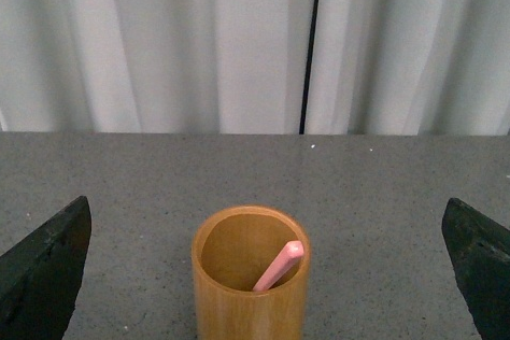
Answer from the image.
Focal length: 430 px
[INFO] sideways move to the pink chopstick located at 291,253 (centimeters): right by 2.2
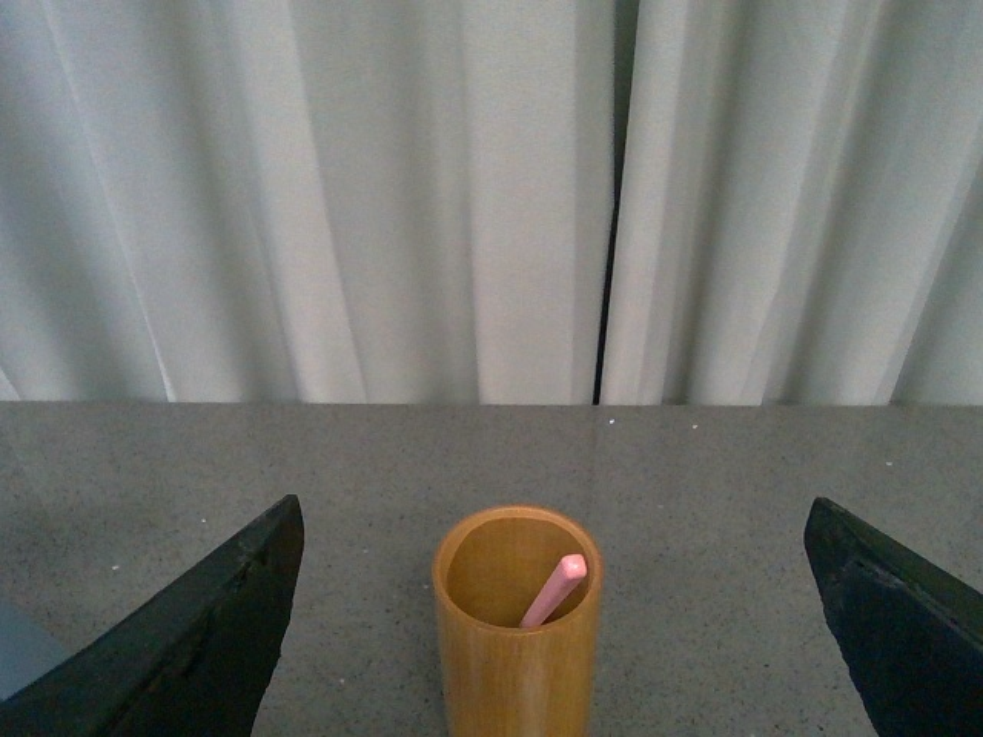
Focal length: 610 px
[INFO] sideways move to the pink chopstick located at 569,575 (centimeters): right by 1.6
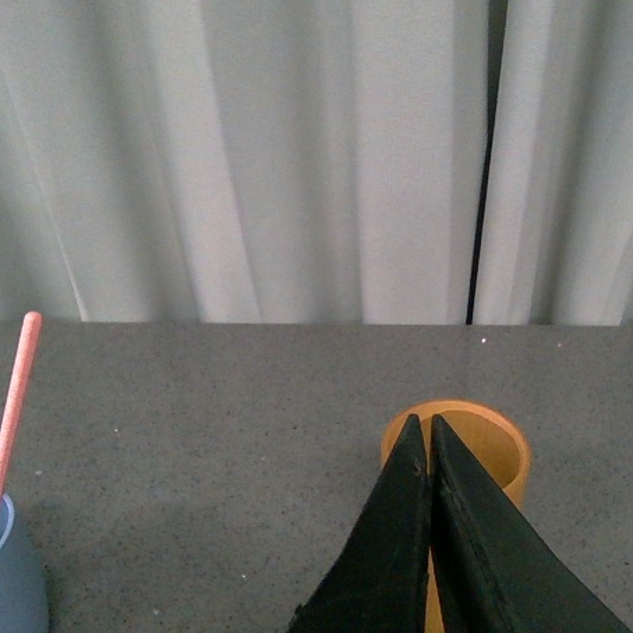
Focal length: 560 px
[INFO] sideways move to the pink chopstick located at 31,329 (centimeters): left by 16.6
